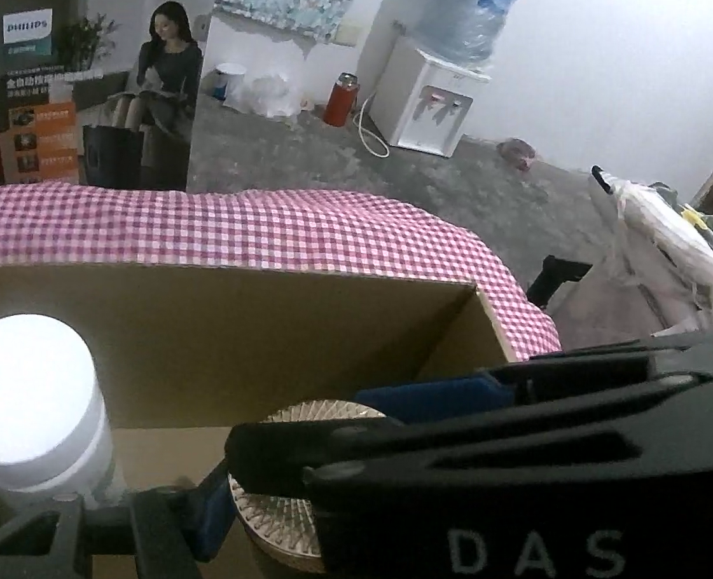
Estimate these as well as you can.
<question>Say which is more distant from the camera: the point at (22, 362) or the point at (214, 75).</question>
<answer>the point at (214, 75)</answer>
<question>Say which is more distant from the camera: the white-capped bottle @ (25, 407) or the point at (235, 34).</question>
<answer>the point at (235, 34)</answer>
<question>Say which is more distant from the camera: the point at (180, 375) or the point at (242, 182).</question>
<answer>the point at (242, 182)</answer>
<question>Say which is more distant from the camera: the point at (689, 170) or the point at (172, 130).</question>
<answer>the point at (689, 170)</answer>
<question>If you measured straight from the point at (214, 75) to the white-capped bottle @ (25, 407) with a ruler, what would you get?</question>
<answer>159.8 cm</answer>
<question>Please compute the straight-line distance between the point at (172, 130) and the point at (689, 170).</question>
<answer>272.8 cm</answer>
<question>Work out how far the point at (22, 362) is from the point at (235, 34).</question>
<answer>157.9 cm</answer>
